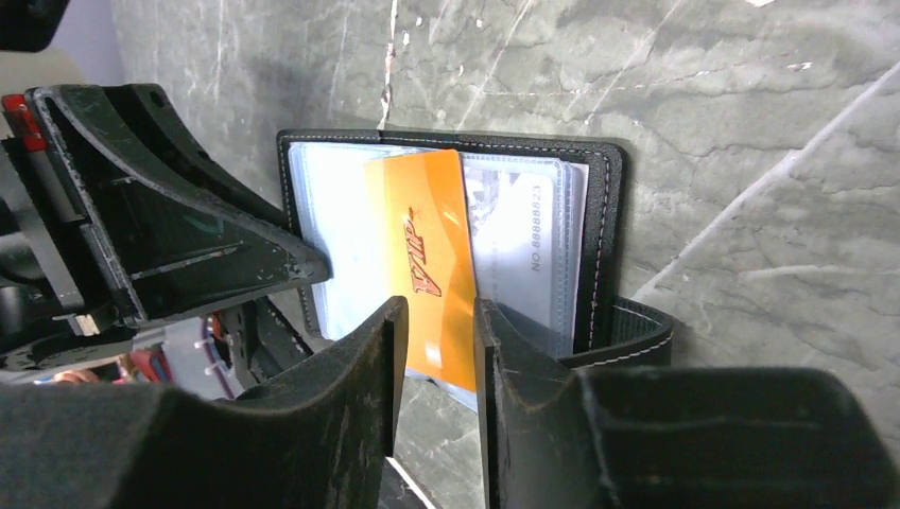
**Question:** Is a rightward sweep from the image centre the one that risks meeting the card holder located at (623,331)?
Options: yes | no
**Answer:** yes

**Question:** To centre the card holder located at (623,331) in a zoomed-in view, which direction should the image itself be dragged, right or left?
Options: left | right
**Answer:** left

